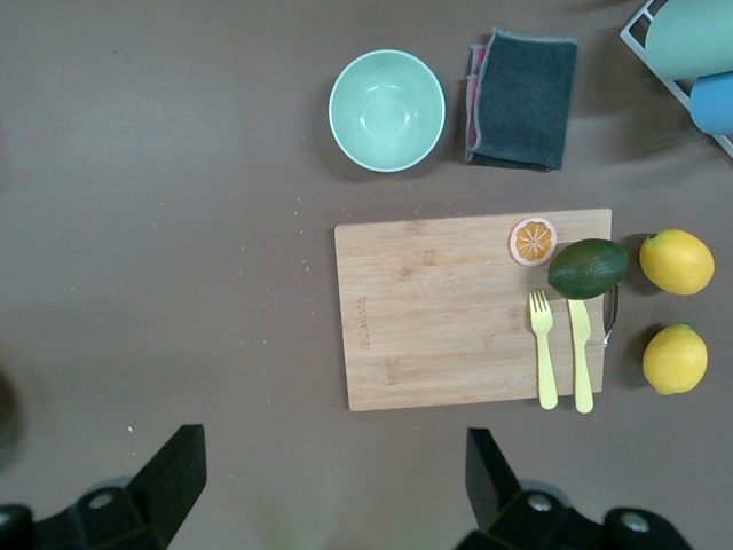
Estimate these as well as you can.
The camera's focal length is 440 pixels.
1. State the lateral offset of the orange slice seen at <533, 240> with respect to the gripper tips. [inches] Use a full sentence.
The side-to-side move that centers the gripper on the orange slice seen at <533, 240> is 8.2 in right.
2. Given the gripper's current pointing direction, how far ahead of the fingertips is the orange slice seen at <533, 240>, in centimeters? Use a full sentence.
For the fingertips to be even with the orange slice seen at <533, 240>, the arm must advance 36.9 cm.
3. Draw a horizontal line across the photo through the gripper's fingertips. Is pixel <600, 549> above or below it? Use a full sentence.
In the photo, pixel <600, 549> is below the gripper's fingertips.
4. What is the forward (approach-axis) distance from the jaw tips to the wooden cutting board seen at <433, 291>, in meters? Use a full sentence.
Only counting the approach direction, the wooden cutting board seen at <433, 291> is forward of the fingertip plane by 0.378 m.
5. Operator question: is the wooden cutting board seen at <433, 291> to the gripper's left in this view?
No.
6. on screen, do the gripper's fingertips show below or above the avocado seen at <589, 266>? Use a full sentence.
In the frame, the gripper's fingertips are below the avocado seen at <589, 266>.
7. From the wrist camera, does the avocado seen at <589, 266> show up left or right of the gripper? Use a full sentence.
Horizontally, the avocado seen at <589, 266> is offset from the gripper to the right.
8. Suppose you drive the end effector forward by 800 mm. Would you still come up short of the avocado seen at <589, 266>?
No.
